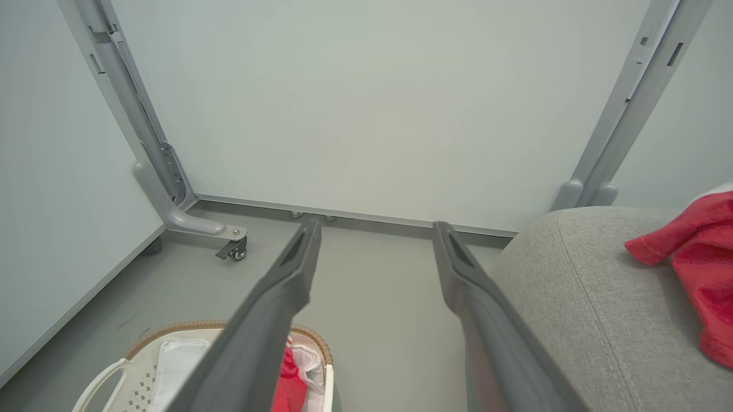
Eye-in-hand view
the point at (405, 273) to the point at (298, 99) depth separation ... 9.5cm
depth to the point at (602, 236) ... 28.6cm
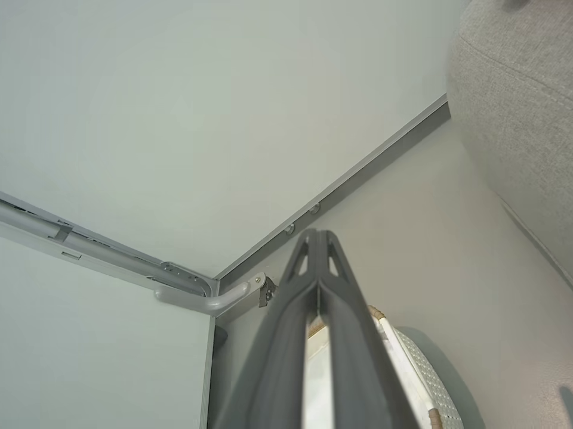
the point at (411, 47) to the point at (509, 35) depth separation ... 31.0cm
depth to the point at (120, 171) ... 64.7cm
